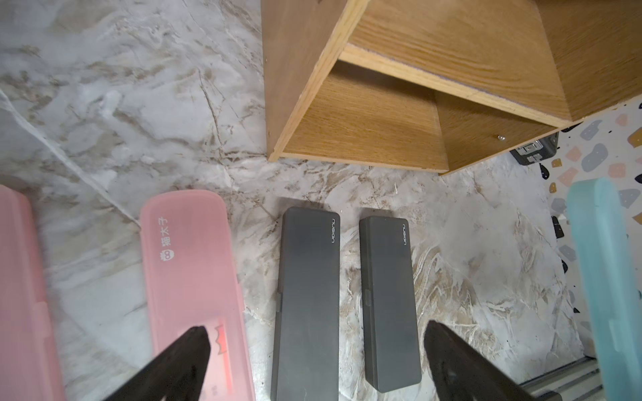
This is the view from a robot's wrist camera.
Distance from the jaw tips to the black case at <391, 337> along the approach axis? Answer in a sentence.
The forward offset of the black case at <391, 337> from the gripper's fingertips along the gripper's pointing direction is 11.5 centimeters.

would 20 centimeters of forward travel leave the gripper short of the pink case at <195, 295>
No.

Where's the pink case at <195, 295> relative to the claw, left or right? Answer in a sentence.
Relative to the end effector, the pink case at <195, 295> falls on the left.

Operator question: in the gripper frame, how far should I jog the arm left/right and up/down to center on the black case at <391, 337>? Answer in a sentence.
The sideways and vertical offset from the gripper's axis to the black case at <391, 337> is 9.0 centimeters to the right and 16.6 centimeters down.

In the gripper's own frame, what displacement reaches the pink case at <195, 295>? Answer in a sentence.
The TCP reaches the pink case at <195, 295> after a tool-frame translation of 11.2 centimeters to the left, 7.3 centimeters down and 8.9 centimeters forward.

